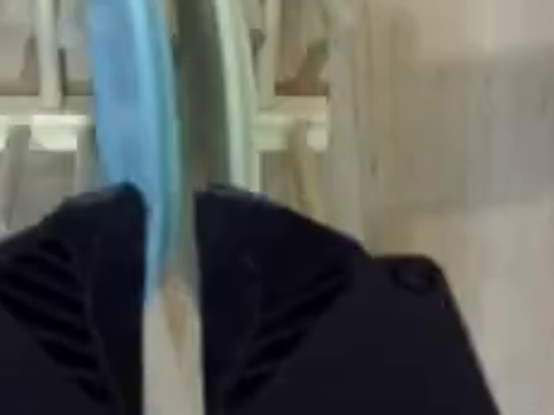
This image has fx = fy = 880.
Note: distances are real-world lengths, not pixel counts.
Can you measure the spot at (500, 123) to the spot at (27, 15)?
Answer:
The distance is about 7.2 inches.
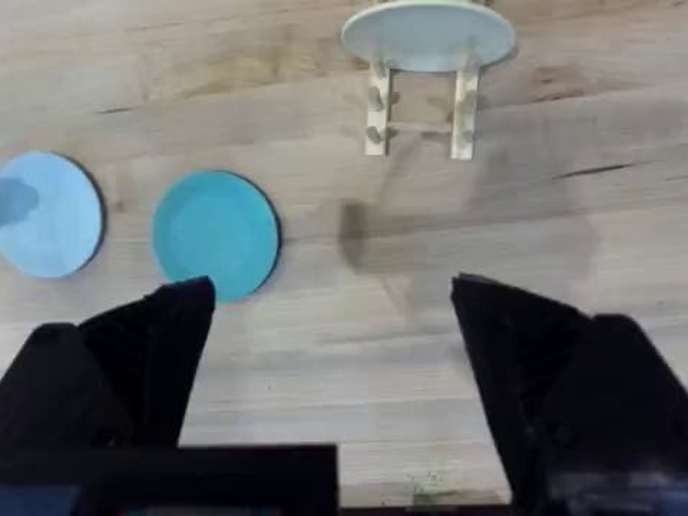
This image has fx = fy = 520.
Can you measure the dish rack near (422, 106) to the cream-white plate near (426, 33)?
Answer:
The distance is about 3.3 inches.
